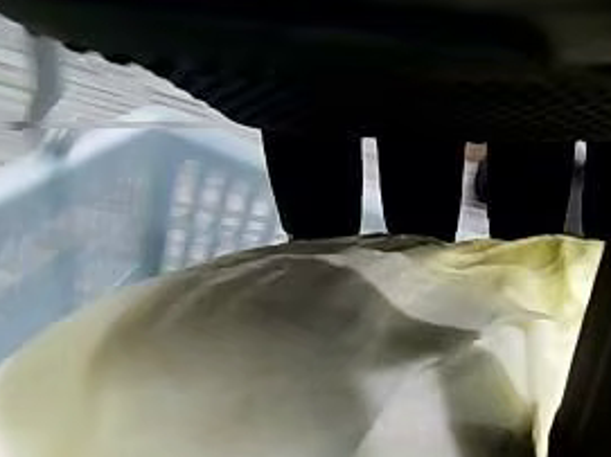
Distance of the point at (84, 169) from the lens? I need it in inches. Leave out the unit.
15.4

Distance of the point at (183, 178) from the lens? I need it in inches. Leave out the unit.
18.2

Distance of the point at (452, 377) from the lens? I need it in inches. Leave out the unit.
2.8

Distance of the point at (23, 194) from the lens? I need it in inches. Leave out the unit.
13.6

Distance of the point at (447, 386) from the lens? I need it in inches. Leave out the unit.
2.7

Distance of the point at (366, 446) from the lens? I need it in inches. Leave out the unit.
2.6

